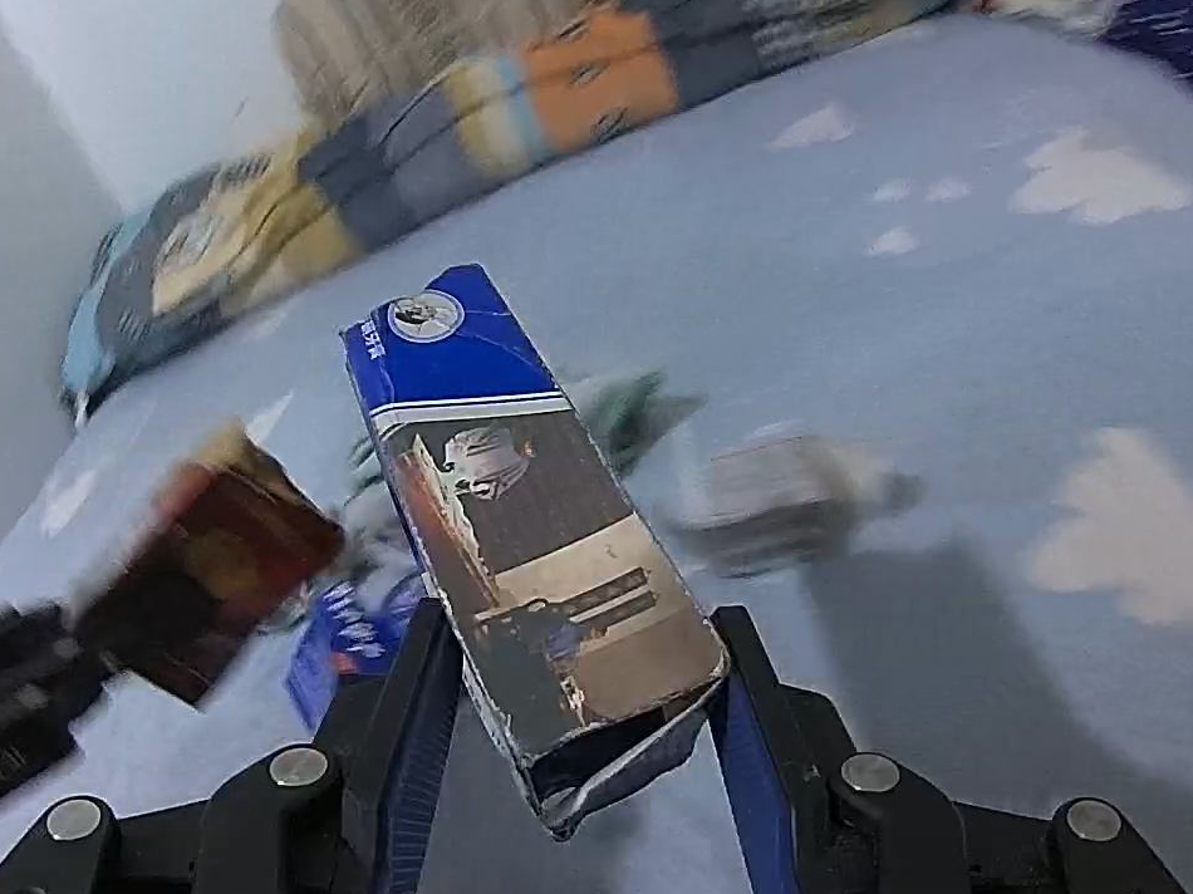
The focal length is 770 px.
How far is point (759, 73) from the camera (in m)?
0.837
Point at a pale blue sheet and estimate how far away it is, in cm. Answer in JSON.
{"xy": [1157, 332], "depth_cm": 28.9}
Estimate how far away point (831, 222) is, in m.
0.515
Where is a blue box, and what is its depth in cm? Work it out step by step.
Pixel: (529, 533)
Endpoints: (432, 595), (623, 486)
Size in the image = √((623 - 432)² + (595 - 486)²) = 220 px
Physical size ≈ 3.3 cm
Depth = focal length · physical size / size in the image = 770 · 3.3 / 220 = 11.6 cm
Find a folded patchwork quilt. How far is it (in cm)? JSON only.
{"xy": [541, 93], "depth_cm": 88.0}
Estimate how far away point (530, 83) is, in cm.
88.2
